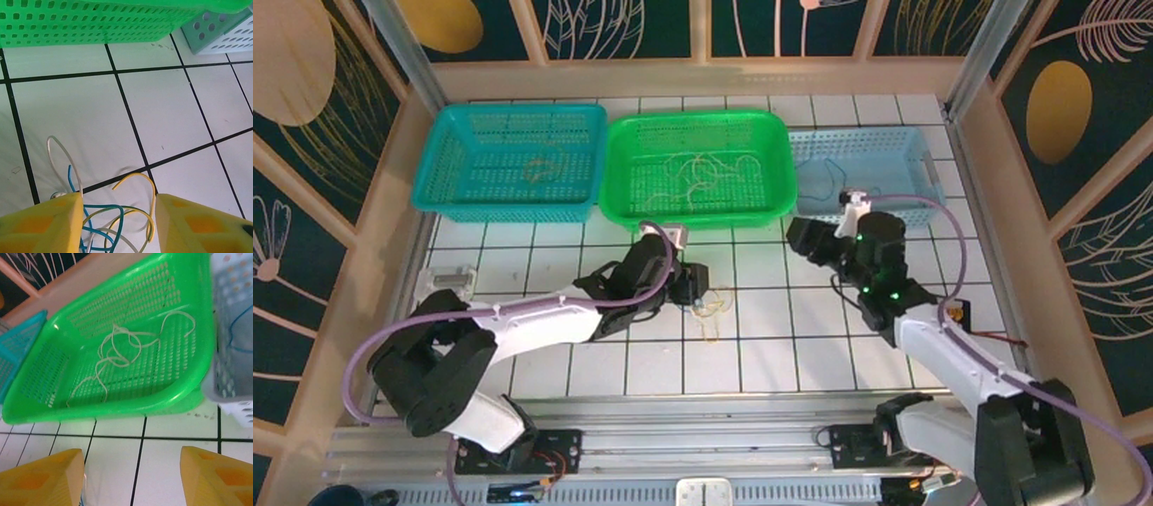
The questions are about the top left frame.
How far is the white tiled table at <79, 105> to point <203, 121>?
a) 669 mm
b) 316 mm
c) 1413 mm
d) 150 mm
d)
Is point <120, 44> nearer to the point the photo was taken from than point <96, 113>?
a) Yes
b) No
b)
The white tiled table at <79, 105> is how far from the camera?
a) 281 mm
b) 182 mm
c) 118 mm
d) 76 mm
b)
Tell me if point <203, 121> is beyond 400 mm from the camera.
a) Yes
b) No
b)
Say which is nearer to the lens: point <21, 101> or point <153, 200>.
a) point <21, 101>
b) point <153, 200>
a)
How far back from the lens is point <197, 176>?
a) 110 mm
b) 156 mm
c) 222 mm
c)
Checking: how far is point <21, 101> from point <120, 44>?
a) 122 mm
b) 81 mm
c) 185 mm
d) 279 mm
a)
